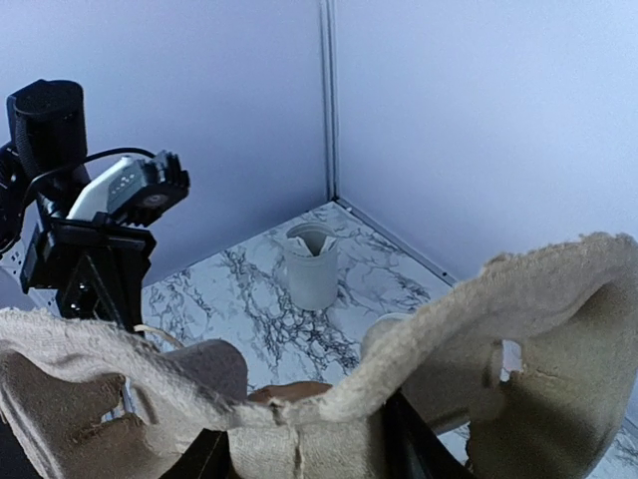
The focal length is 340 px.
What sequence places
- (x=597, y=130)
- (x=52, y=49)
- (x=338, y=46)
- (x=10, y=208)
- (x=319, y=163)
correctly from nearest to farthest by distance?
(x=10, y=208) < (x=597, y=130) < (x=52, y=49) < (x=338, y=46) < (x=319, y=163)

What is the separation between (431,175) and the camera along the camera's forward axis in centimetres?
71.3

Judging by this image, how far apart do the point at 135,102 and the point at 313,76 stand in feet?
1.484

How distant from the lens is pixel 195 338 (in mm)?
666

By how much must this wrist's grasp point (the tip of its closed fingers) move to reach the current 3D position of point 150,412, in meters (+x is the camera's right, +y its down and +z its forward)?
(-0.055, 0.007, 0.004)

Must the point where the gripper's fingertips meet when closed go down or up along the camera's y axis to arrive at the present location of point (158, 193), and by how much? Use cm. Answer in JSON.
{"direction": "up", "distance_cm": 7.7}

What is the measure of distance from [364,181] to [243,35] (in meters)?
0.489

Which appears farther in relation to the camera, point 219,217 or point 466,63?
point 219,217

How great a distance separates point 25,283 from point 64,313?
0.037 m

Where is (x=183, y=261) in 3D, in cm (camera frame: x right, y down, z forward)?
(-33.8, 6.7, 87.6)

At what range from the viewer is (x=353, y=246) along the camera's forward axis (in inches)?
34.00

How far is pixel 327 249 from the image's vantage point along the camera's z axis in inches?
24.65

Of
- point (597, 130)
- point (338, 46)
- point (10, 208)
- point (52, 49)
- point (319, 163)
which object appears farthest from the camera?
point (319, 163)

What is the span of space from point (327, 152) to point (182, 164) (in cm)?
42.1

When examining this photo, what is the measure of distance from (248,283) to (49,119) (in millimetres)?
631

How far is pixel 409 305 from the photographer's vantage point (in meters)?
0.706

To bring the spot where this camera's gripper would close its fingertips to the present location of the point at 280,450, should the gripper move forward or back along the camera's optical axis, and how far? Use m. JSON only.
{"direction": "back", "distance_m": 0.036}

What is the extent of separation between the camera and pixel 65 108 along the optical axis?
191 mm

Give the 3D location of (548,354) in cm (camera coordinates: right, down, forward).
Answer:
(7.8, 3.8, 8.9)

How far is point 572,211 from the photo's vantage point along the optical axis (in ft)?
1.500

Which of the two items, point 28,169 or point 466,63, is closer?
point 28,169

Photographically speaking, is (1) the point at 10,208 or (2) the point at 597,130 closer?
(1) the point at 10,208

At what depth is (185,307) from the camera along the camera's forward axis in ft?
2.407

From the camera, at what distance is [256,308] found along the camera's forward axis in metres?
0.724

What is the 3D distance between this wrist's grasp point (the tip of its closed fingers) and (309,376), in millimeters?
539

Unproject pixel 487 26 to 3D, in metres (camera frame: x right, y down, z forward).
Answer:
(0.297, -0.351, 0.449)

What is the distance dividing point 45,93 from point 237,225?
2.405ft
